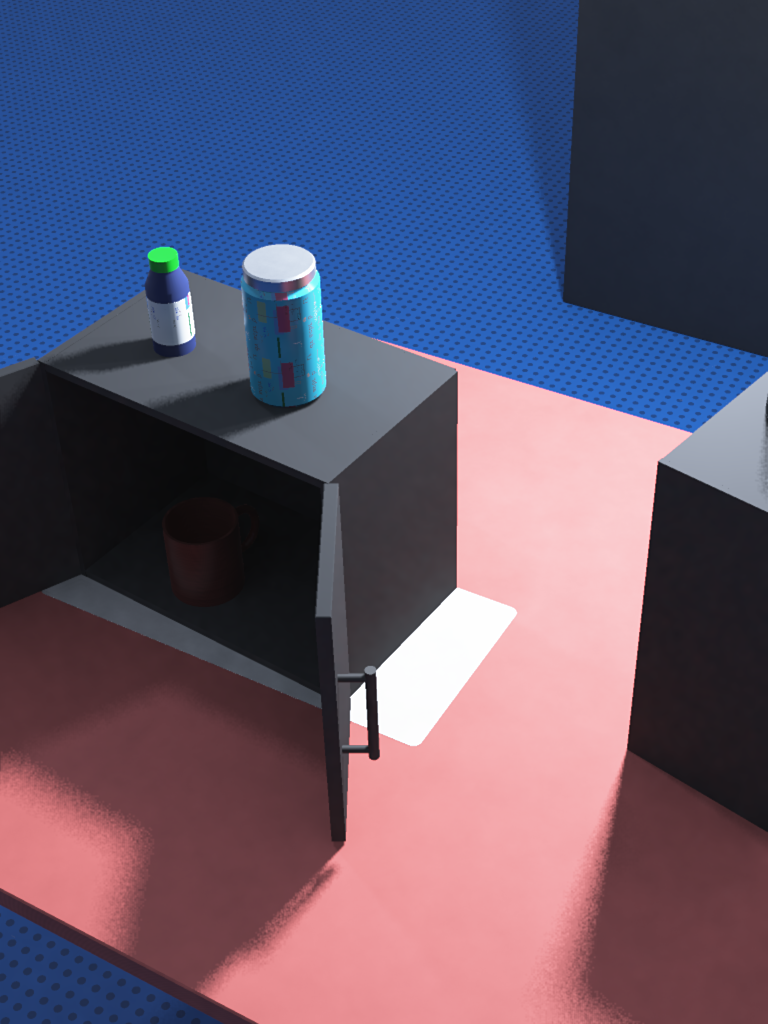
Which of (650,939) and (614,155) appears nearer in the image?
(650,939)

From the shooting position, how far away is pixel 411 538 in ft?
5.42

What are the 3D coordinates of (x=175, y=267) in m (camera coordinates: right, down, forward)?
(-0.214, -0.251, 1.587)

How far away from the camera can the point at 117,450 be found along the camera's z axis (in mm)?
1792

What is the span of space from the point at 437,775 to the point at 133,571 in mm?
469

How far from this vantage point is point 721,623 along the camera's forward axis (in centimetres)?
140.8

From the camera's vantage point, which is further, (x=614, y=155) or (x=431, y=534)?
(x=614, y=155)

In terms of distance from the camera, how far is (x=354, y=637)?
1623 millimetres

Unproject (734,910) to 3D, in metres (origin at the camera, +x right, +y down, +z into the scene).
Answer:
(0.326, 0.371, 1.440)

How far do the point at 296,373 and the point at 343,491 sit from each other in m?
0.13

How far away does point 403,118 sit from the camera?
168.08 inches

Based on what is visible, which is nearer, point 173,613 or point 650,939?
point 650,939

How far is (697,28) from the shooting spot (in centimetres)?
297.0

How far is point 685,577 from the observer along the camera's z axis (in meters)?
1.41

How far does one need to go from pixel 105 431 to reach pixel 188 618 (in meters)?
0.23

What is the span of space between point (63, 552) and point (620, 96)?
5.976 feet

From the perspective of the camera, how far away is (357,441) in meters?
1.51

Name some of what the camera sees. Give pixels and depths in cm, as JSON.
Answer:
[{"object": "bottle", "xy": [169, 305], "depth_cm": 159.9}]
